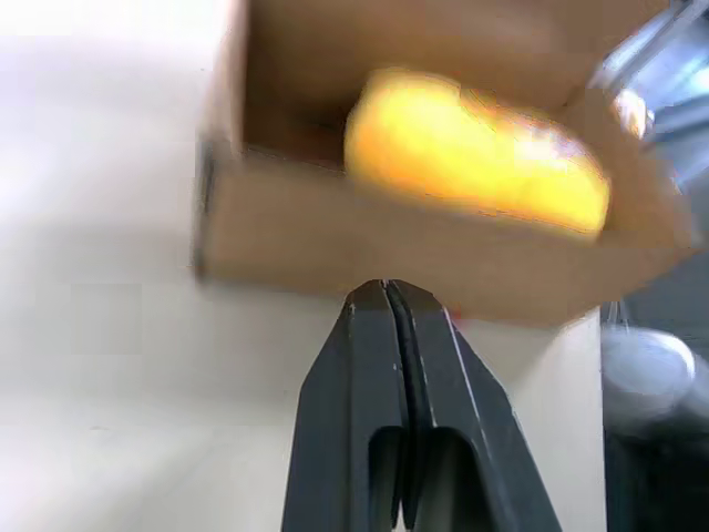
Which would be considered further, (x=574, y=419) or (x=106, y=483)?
(x=574, y=419)

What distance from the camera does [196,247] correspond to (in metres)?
0.149

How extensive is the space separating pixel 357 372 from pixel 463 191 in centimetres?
9.9

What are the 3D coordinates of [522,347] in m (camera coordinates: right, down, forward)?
(0.067, 0.031, 0.172)

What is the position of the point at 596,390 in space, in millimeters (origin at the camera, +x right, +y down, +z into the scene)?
(98, 49, 173)

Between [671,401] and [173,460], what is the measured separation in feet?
1.271

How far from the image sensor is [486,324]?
17.3 cm

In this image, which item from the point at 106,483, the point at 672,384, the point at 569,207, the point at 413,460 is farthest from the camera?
the point at 672,384

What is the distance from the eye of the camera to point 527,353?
172 mm

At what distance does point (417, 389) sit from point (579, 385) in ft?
0.461

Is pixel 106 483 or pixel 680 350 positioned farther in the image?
pixel 680 350

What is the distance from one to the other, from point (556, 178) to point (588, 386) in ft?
0.277

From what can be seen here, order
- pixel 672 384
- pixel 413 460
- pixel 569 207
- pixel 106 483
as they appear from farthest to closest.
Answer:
pixel 672 384
pixel 569 207
pixel 106 483
pixel 413 460

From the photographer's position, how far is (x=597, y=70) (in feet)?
0.670

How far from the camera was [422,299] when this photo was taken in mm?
77

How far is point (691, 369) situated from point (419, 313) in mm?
401

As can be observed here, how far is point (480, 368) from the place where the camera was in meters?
0.066

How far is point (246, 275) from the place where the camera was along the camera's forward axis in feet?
0.465

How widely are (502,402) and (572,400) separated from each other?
127mm

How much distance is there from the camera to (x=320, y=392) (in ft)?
0.208

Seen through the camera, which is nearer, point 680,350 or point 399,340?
point 399,340

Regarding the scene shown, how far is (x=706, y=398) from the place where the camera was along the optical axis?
336 millimetres

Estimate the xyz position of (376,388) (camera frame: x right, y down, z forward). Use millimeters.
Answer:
(3, 17, 61)
